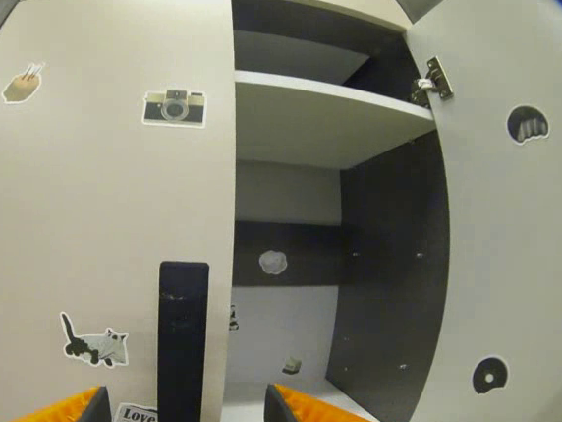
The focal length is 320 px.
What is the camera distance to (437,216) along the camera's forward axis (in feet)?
1.157

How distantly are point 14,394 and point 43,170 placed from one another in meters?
0.228

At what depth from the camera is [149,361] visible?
0.195m

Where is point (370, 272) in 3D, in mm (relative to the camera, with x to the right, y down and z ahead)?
(147, 106, 480)

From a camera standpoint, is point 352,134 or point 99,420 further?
point 352,134

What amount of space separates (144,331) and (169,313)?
0.045m

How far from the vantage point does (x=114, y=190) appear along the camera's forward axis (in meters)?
0.207

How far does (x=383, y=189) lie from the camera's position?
1.540ft

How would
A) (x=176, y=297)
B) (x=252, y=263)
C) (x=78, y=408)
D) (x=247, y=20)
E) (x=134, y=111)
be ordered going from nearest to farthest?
(x=78, y=408) < (x=176, y=297) < (x=134, y=111) < (x=247, y=20) < (x=252, y=263)

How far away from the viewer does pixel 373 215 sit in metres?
0.491

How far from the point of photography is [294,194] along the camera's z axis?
570 millimetres

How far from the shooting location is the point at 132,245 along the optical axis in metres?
0.205

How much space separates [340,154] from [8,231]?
0.466m

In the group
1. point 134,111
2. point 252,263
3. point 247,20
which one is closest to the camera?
point 134,111

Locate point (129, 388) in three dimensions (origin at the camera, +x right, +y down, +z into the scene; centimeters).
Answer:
(-10.8, 15.7, 18.6)

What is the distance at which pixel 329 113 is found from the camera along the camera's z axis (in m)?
0.353

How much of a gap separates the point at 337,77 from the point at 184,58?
0.379 meters

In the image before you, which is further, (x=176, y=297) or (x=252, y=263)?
(x=252, y=263)

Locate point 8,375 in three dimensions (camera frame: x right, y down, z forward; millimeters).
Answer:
(-215, 157, 151)

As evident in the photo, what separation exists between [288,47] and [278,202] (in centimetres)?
30.1

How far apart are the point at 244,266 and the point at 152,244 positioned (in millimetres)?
329

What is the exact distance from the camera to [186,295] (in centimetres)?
18.1

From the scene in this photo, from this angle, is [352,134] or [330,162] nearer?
[352,134]
